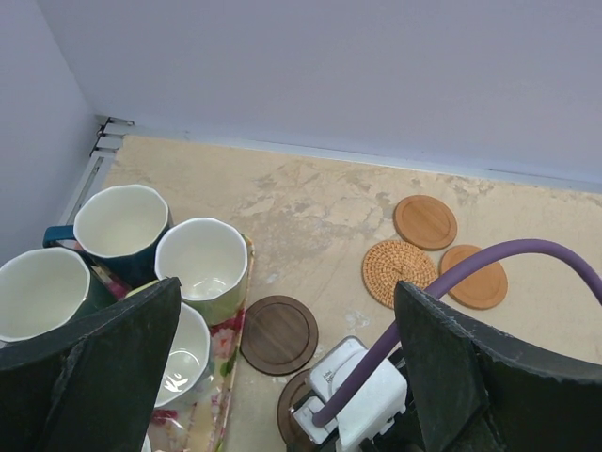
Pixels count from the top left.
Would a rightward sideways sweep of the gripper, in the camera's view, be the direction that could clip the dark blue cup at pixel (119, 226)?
no
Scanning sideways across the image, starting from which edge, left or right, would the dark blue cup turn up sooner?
left
